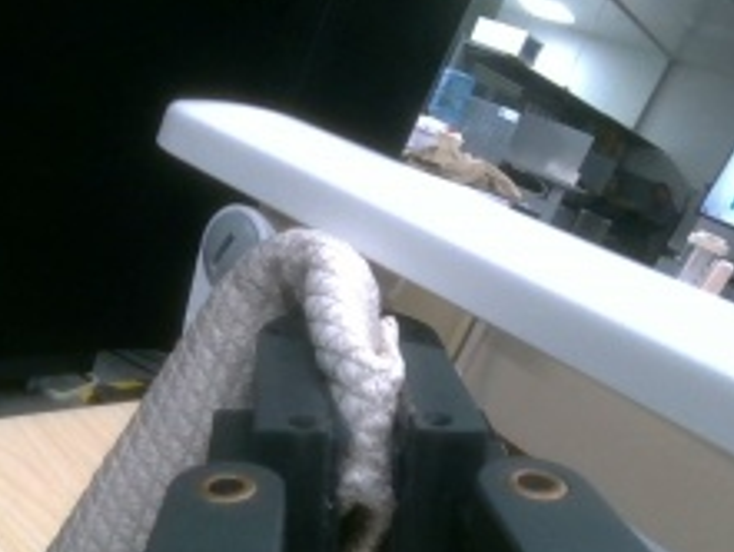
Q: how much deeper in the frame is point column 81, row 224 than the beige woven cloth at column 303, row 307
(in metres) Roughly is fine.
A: Approximately 1.3 metres
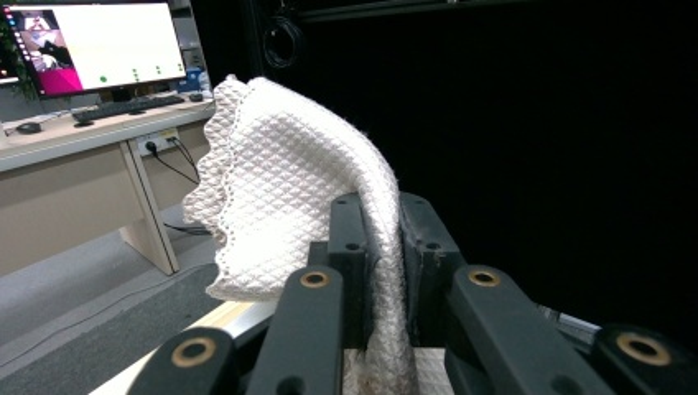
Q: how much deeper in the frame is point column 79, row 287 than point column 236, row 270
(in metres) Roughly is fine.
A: Approximately 1.6 metres
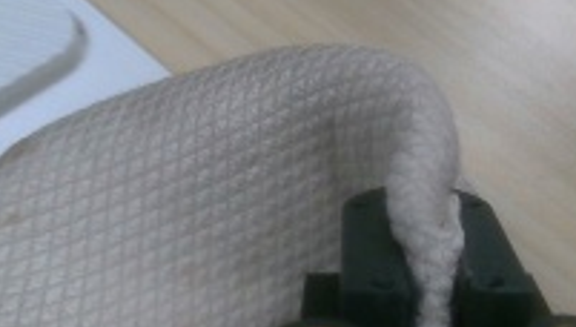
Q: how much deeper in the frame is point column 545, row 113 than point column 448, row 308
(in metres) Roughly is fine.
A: Approximately 0.1 metres
